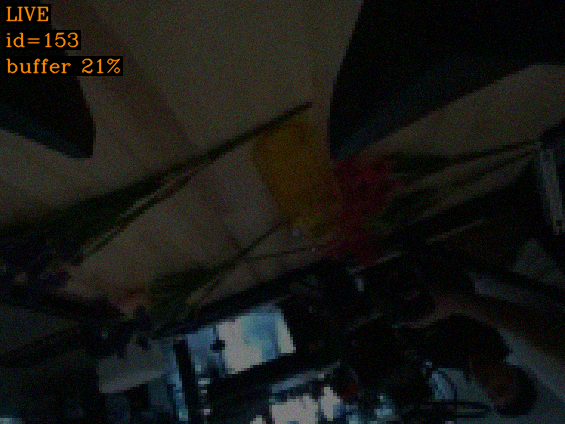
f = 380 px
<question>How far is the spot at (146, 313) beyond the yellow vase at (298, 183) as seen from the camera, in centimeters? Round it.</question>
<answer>around 26 centimeters</answer>
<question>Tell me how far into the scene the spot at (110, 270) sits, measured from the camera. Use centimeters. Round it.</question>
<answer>around 47 centimeters</answer>
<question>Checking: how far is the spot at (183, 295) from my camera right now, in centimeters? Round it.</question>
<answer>around 57 centimeters</answer>
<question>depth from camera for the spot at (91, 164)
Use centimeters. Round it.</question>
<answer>around 30 centimeters</answer>
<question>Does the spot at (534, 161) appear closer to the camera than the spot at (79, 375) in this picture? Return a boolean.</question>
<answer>true</answer>
